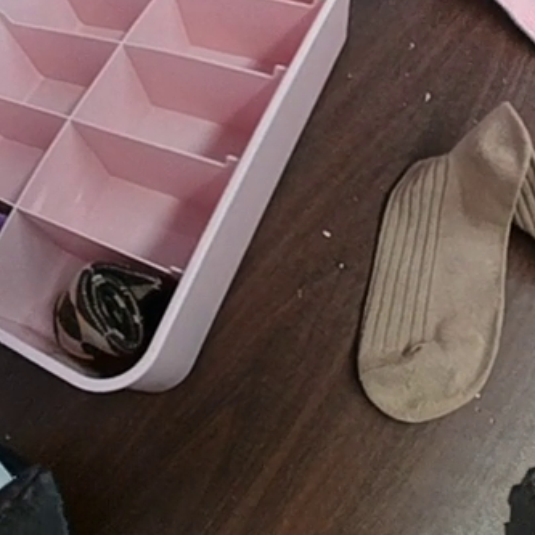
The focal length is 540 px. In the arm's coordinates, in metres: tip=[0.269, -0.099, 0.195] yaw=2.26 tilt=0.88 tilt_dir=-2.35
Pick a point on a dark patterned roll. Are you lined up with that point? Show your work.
Dark patterned roll: pixel (111, 307)
Where the gripper would land, going straight down: (331, 482)
Gap right in the image ≈ -0.095 m
Gap up in the image ≈ 0.075 m
Image right, in the arm's axes = (cos(yaw), sin(yaw)) = (cos(2.26), sin(2.26)) = (-0.636, 0.772)
Image up, in the arm's axes = (-sin(yaw), cos(yaw)) = (-0.772, -0.636)
Move = gap right × image right + gap up × image up = -0.095 × (-0.636, 0.772) + 0.075 × (-0.772, -0.636) = (0.003, -0.121) m
Goal = tip + move = (0.269, -0.099) + (0.003, -0.121) = (0.272, -0.220) m
Distance to move = √(0.003² + (-0.121)²) = 0.121 m
Lined up (within 0.02 m)? 0.121 ≥ 0.02, so no
